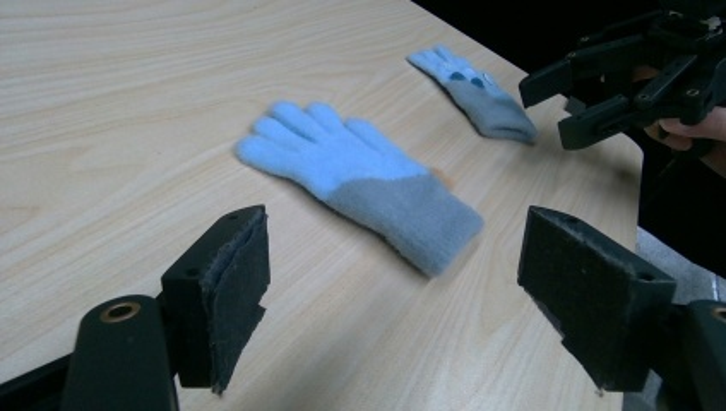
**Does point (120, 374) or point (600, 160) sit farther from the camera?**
Probably point (600, 160).

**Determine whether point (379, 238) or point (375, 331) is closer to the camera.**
Closer: point (375, 331)

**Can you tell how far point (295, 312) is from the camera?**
Roughly 15 cm from the viewpoint.

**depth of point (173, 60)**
That's 23 cm.

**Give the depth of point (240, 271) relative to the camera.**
It's roughly 8 cm from the lens.

